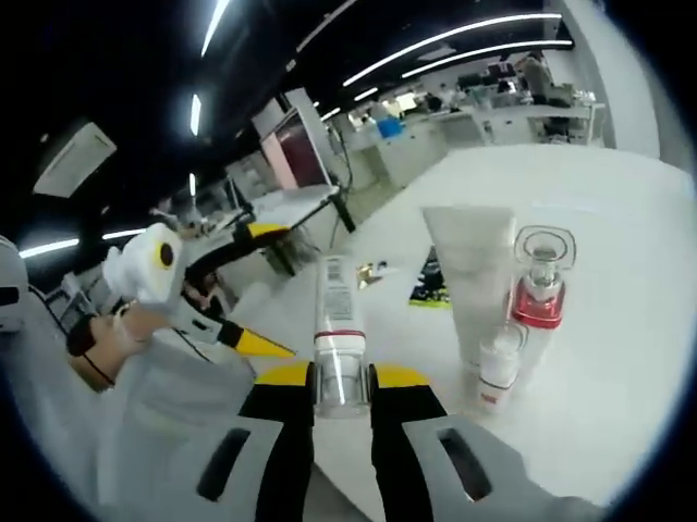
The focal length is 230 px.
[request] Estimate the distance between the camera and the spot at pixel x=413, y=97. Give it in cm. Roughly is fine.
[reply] about 419 centimeters
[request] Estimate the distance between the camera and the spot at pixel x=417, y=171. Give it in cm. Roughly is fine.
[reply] about 253 centimeters
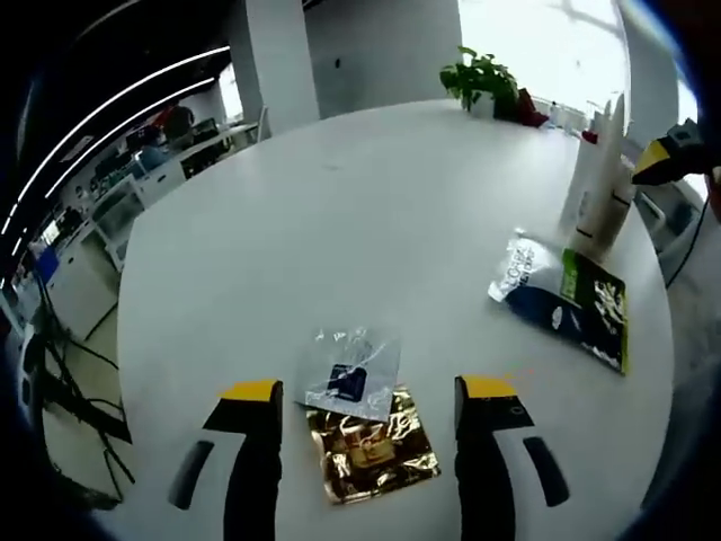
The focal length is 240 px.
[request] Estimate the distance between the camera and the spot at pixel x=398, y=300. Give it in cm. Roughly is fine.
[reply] about 18 centimeters
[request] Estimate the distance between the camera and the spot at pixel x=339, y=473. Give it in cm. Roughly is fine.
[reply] about 10 centimeters
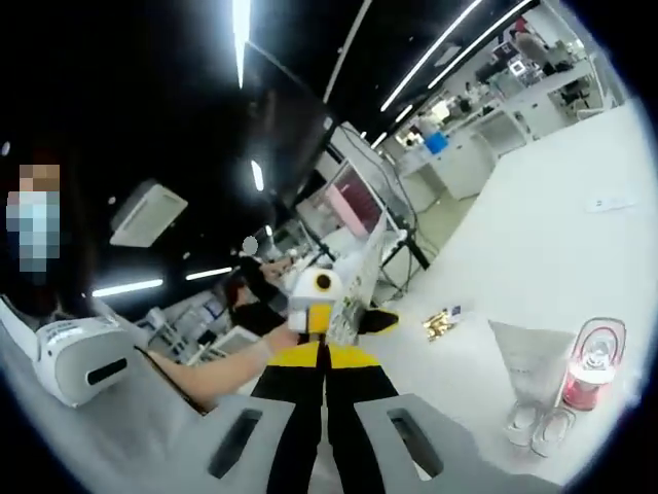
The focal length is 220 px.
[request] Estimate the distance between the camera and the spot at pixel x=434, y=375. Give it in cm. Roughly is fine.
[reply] about 27 centimeters
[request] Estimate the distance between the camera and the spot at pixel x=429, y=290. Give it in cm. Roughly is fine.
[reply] about 49 centimeters
